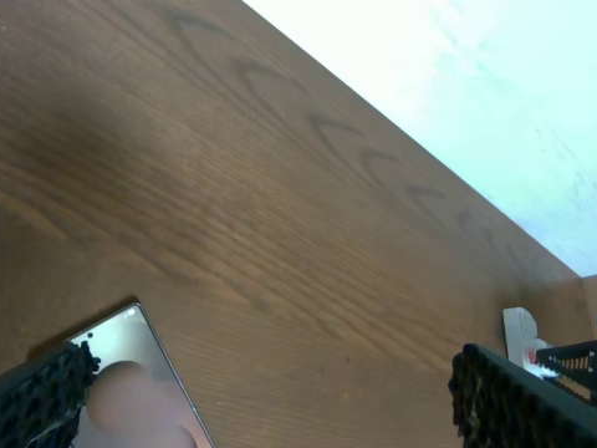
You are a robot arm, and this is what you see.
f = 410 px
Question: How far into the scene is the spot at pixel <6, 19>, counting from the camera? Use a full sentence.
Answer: The spot at pixel <6, 19> appears at a camera distance of 28.7 centimeters.

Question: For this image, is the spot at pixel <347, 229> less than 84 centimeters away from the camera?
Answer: yes

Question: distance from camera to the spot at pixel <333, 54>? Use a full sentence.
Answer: Measured from the camera, the spot at pixel <333, 54> is 53.4 centimeters away.

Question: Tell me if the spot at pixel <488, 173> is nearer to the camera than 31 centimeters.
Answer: no

